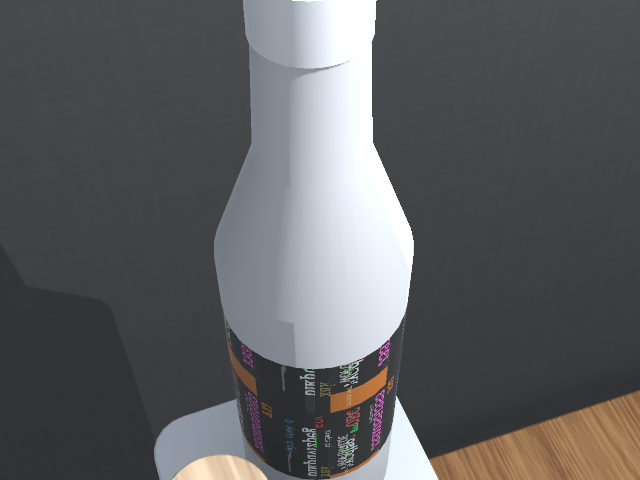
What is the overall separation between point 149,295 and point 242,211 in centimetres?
18.3

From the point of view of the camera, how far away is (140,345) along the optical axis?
42.2 centimetres

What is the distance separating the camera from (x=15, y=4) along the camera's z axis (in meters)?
0.270

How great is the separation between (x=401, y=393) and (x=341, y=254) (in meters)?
0.347

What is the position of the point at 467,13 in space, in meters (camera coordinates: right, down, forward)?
(0.059, -0.090, 0.335)

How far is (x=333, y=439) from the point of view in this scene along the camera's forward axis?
0.284m

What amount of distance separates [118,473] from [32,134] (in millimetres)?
269

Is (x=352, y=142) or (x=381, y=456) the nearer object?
(x=352, y=142)

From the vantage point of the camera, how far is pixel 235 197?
232 mm

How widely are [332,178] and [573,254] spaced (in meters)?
0.322

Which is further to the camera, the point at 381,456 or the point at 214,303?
the point at 214,303

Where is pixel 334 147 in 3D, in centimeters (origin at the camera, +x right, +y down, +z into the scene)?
(0.4, -2.2, 20.3)

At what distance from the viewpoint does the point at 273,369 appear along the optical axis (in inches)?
10.02

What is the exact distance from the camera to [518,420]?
2.127 ft

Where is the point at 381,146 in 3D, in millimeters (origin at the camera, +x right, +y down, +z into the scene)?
(27, -42, 374)

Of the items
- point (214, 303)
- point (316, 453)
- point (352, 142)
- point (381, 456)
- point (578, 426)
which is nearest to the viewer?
point (352, 142)

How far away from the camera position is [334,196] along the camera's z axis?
0.701 feet

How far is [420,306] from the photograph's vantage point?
482mm

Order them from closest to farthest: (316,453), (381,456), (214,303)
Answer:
1. (316,453)
2. (381,456)
3. (214,303)

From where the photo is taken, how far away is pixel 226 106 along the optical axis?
32.9cm

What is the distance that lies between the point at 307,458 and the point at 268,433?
17 millimetres

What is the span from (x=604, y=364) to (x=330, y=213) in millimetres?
470
